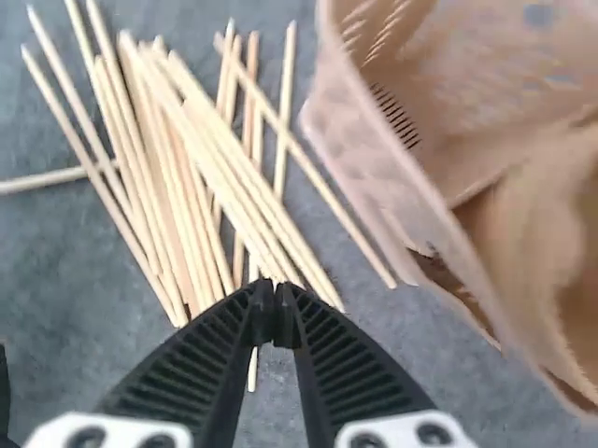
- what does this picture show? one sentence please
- a black gripper is reaching toward a loose pile of thin wooden sticks on a grey surface, next to a pale, beige open container.
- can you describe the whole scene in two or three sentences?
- a bunch of thin, light wooden sticks that look like chopsticks or skewers lies scattered on a grey surface, mostly in a messy pile with one off to the left side. a pale pinkish-beige open container fills the right side, and it's a bit blurry. the dark fingers of a gripper come up from the bottom, with their tips at the lower end of the pile.
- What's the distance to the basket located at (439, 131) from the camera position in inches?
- 10.1 in
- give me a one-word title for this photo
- sticks
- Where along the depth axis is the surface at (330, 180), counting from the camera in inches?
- 10.7 in
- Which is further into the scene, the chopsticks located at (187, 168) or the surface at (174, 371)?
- the chopsticks located at (187, 168)
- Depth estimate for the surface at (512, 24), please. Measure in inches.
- 6.0 in
